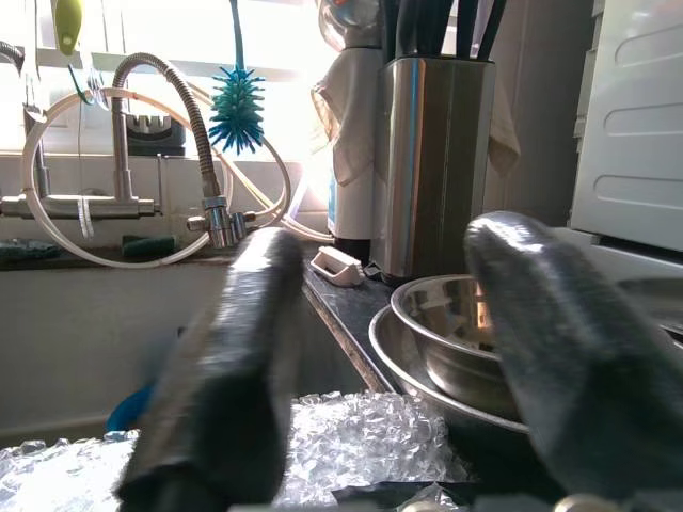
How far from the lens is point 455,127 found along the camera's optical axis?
0.43 meters

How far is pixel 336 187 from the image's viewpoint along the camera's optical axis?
531 millimetres

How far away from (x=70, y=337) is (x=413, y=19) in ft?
1.80

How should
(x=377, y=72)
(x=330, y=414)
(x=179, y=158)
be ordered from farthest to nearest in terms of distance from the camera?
(x=179, y=158)
(x=377, y=72)
(x=330, y=414)

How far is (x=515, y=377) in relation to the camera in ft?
0.26

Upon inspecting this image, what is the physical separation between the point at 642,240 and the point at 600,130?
15.4 centimetres

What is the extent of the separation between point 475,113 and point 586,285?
16.06 inches

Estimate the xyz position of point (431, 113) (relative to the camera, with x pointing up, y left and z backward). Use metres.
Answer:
(0.137, -0.094, -0.424)

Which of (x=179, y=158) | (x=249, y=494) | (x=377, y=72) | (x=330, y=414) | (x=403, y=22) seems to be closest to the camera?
(x=249, y=494)

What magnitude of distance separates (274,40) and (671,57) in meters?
0.50

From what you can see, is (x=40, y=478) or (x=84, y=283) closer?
(x=40, y=478)

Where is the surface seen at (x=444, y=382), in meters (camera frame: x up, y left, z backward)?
(-0.068, -0.057, -0.225)

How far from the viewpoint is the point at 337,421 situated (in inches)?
6.93

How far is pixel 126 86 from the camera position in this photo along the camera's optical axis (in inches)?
21.09

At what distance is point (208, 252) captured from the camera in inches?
23.27

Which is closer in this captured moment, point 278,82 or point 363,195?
point 363,195

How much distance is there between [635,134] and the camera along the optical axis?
508mm

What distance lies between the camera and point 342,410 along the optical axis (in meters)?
0.18

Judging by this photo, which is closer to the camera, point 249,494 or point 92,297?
point 249,494

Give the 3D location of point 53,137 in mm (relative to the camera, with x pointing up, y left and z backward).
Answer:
(147, 359, -549)

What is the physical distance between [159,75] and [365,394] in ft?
1.63

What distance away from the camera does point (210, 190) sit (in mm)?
429

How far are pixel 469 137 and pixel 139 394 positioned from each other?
1.659 ft
